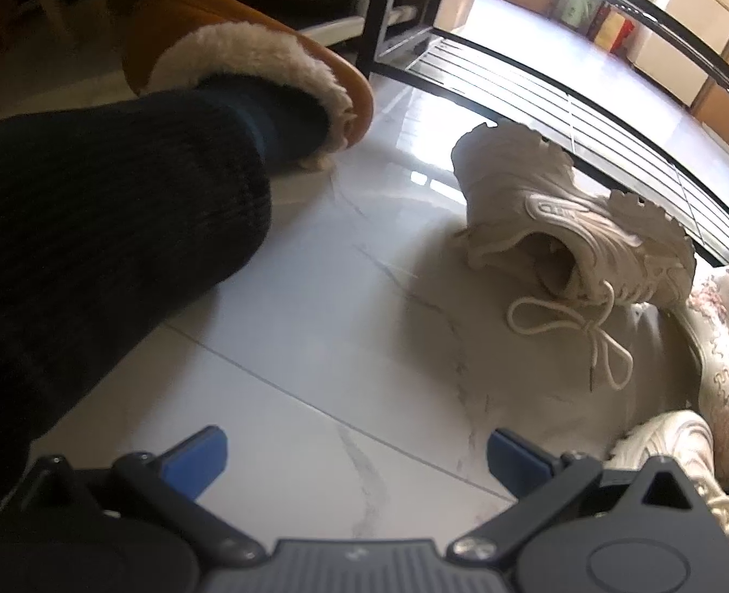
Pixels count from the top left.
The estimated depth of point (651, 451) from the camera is 20.2 centimetres.
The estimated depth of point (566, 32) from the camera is 176.3 centimetres.
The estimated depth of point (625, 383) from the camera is 28.0 centimetres.
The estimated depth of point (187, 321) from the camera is 23.7 centimetres.
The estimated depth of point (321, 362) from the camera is 24.0 centimetres.
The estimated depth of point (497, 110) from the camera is 39.8 centimetres.
